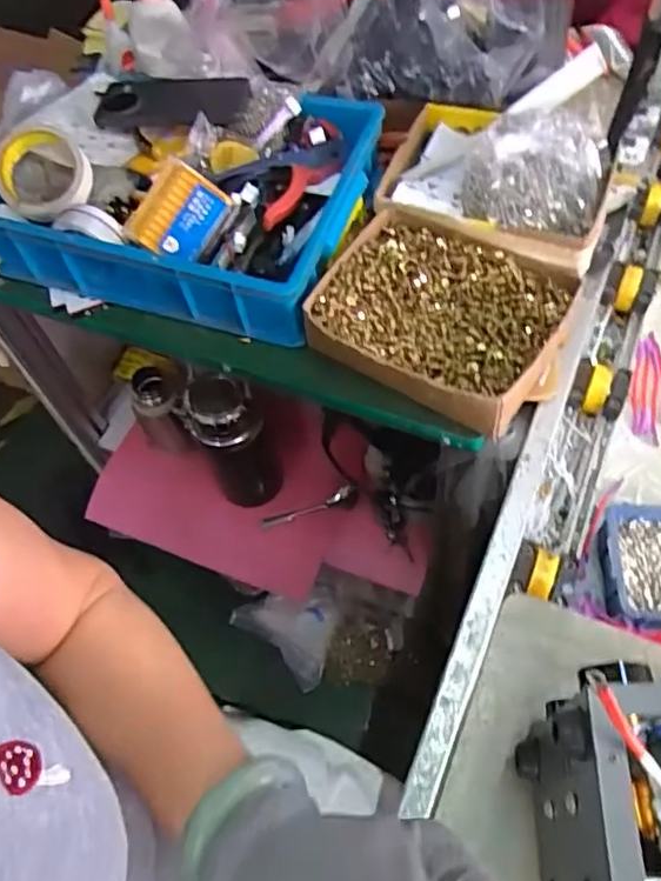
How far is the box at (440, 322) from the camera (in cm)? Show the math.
Opposite edges: (336, 258), (550, 370)
Physical size across the view ≈ 22.6 cm
Size in the image = sqrt((550 - 336)^2 + (370 - 258)^2) = 242 px
Focal length ≈ 660 px
Distance from the camera = focal length * physical size / size in the image = 660 * 22.6 / 242 = 61.6 cm
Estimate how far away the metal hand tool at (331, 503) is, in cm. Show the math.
Opposite edges: (263, 528), (357, 486)
Physical size across the view ≈ 15.4 cm
Size in the image = sqrt((357 - 263)^2 + (528 - 486)^2) = 103 px
Distance from the camera = focal length * physical size / size in the image = 660 * 15.4 / 103 = 98.7 cm
